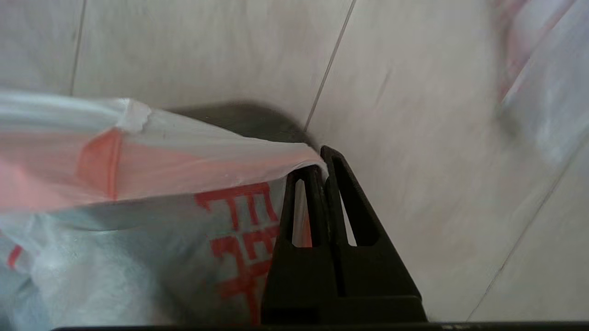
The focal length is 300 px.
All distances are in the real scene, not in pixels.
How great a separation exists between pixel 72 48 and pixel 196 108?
6.57 inches

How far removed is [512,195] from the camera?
329 millimetres

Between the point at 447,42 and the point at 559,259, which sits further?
the point at 559,259

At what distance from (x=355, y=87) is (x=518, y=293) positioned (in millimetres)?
329

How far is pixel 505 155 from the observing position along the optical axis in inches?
12.44

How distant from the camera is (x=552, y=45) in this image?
0.907 feet

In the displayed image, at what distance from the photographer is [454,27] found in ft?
0.930

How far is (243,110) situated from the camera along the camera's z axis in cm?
33.9

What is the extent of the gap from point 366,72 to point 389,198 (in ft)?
0.478

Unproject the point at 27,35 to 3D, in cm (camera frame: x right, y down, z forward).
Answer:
(-32.3, -15.8, 35.3)

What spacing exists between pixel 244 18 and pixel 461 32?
8.74 inches

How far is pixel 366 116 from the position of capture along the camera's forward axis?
0.321m

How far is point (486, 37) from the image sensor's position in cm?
28.3

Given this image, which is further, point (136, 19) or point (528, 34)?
point (136, 19)

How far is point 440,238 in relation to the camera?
35.6cm

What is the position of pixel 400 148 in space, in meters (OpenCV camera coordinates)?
(0.114, -0.020, 0.328)

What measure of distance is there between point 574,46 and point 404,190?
20.4 centimetres

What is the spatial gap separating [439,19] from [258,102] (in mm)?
200

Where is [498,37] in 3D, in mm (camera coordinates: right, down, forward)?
(194, -124, 282)

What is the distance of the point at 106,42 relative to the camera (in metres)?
0.344
